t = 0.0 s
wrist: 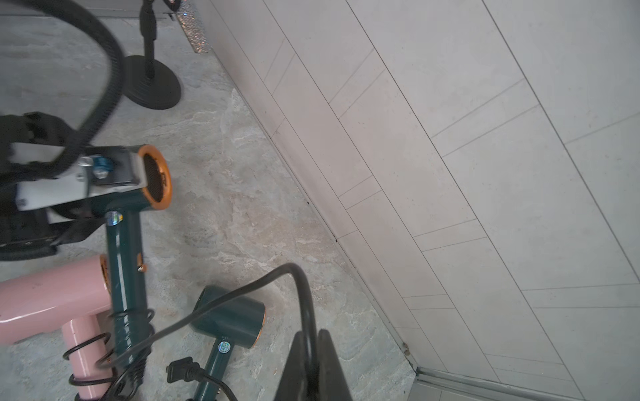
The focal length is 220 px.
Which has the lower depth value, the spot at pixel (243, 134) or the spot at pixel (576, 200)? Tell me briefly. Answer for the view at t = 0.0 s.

The spot at pixel (576, 200), I think.

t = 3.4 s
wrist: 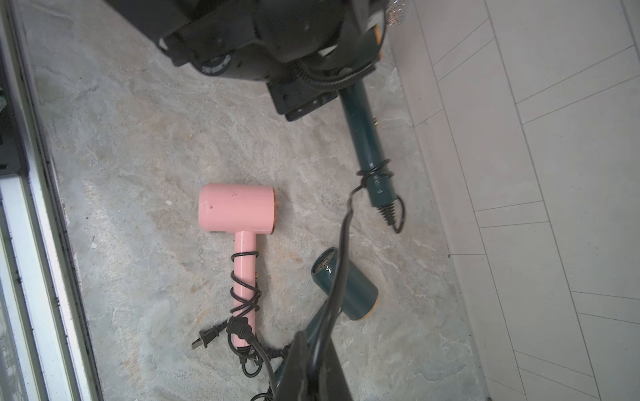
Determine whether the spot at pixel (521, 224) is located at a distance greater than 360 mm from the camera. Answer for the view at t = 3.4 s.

yes

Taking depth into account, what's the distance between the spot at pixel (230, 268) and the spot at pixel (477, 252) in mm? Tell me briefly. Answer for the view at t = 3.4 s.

approx 563 mm

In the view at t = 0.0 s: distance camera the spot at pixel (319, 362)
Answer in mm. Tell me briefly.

73 mm or so.

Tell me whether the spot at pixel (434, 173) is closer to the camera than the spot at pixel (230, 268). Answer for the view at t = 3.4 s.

no

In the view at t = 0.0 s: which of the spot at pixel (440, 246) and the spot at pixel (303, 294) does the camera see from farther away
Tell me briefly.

The spot at pixel (440, 246) is farther.

